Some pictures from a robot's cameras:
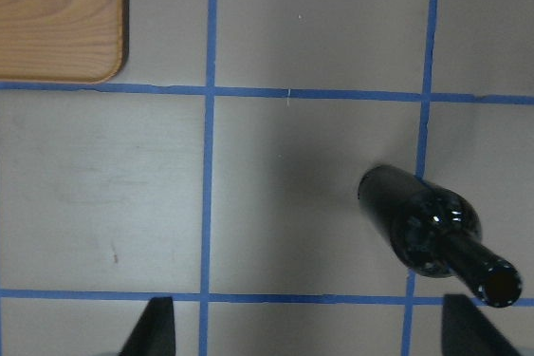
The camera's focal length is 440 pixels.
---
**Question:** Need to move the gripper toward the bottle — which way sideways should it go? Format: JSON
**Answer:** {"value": "right"}

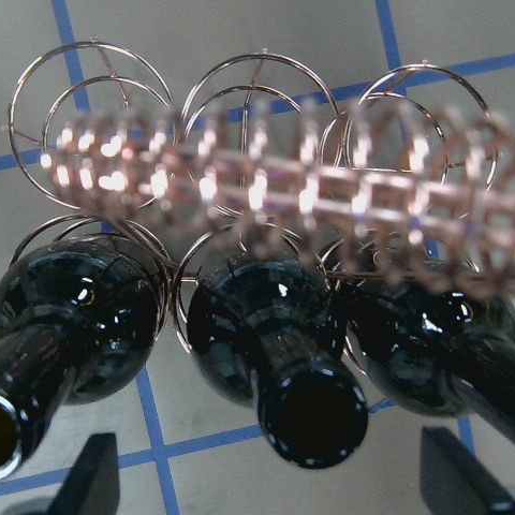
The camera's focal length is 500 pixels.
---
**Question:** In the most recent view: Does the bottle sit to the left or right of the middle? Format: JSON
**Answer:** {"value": "left"}

